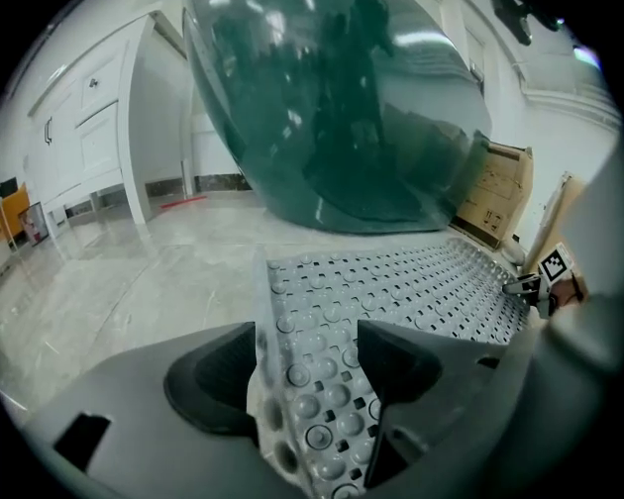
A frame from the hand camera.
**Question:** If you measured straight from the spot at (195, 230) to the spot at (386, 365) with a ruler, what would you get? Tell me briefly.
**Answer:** That's roughly 45.7 centimetres.

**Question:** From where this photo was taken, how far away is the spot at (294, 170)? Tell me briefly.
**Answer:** The camera is 29.2 centimetres from the spot at (294, 170).

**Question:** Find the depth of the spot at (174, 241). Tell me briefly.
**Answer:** Its depth is about 28.2 centimetres.

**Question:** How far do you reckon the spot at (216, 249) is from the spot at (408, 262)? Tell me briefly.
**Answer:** Around 40.9 centimetres.

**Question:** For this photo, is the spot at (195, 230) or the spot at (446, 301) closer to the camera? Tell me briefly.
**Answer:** It's the spot at (446, 301).

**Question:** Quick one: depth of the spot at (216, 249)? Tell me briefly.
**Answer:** I'd estimate 27.5 centimetres.

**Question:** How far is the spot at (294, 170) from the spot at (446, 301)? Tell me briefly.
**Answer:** I'd say 38.7 centimetres.

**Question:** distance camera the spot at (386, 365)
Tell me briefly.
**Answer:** The spot at (386, 365) sits about 5.7 centimetres away.

